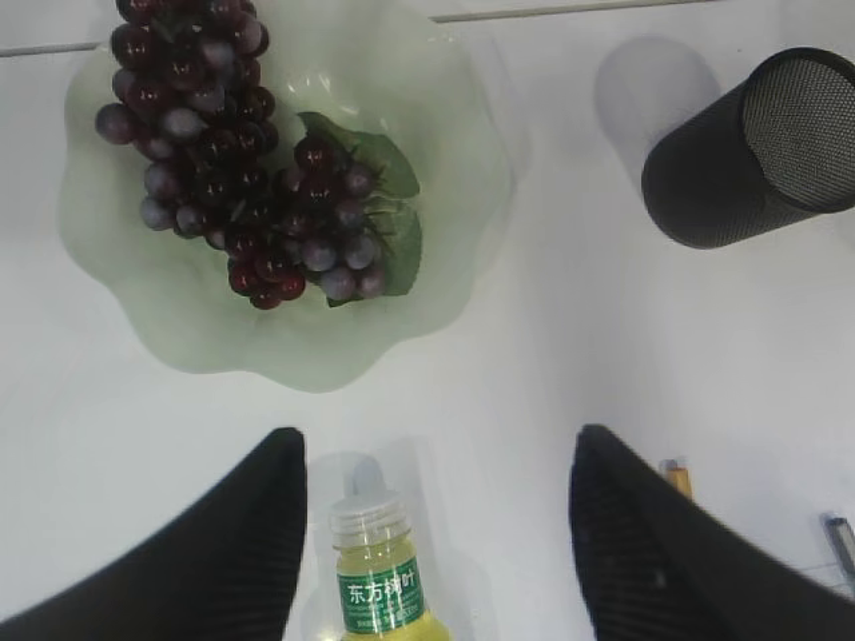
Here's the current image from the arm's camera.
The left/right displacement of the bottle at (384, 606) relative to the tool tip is 0.024 metres to the left.
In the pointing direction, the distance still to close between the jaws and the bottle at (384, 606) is 0.139 metres.
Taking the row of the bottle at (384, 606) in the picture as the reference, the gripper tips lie above it.
